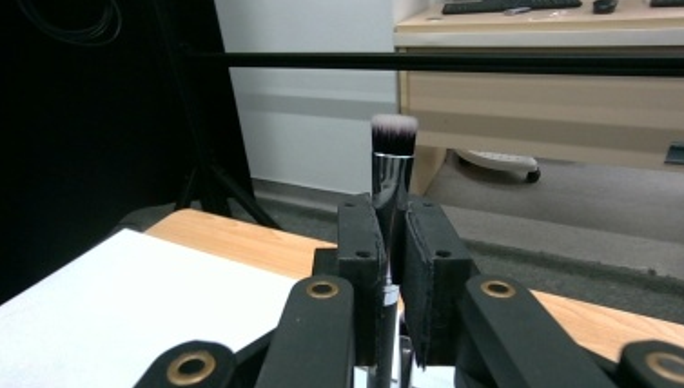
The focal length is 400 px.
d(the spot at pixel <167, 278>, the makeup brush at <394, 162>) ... 44 cm.
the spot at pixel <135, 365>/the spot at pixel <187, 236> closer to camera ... The spot at pixel <135, 365>.
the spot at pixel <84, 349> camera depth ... 38 cm.
